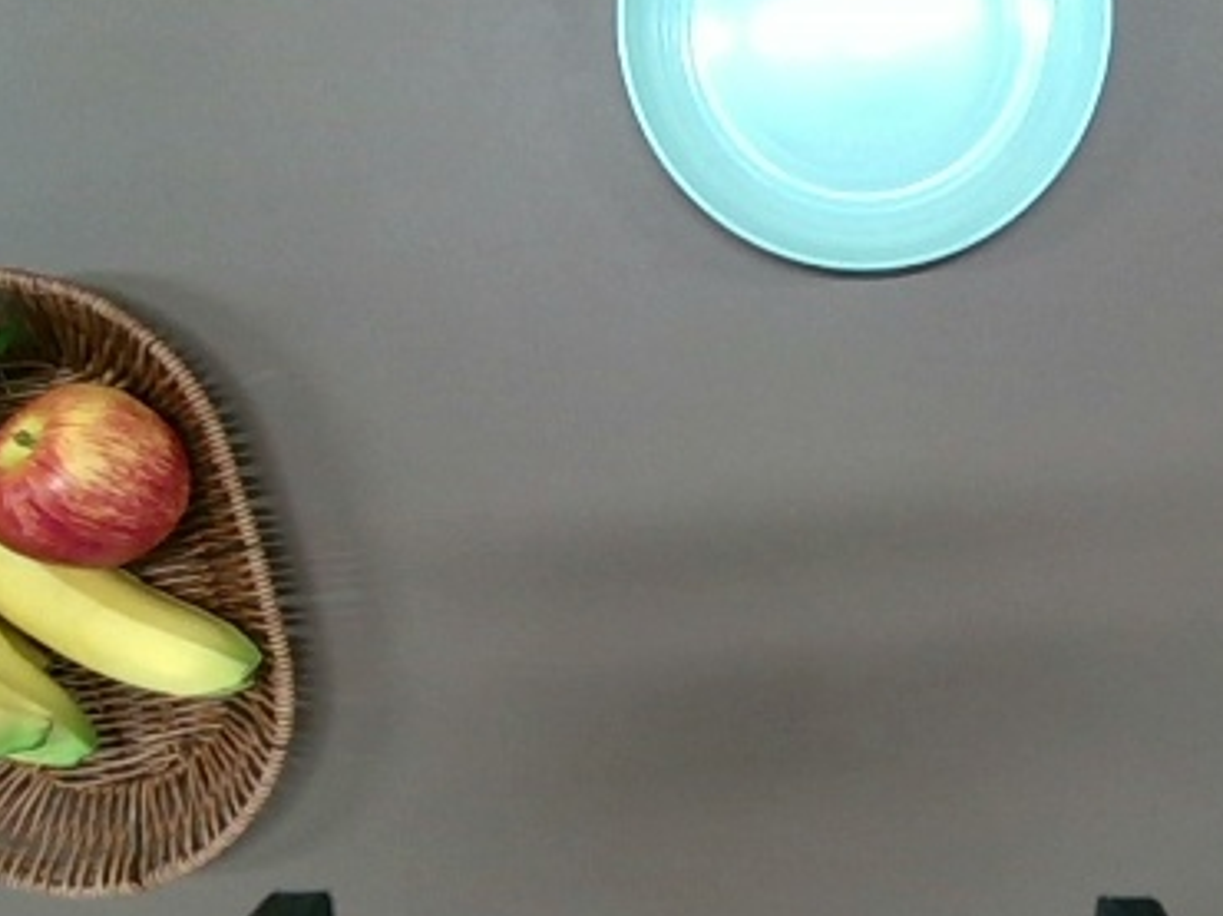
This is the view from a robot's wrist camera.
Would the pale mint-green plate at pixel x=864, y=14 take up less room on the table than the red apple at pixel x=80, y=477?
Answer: no
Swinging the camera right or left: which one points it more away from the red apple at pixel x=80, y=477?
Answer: right
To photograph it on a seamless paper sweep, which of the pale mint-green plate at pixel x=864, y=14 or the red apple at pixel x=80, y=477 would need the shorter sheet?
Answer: the red apple
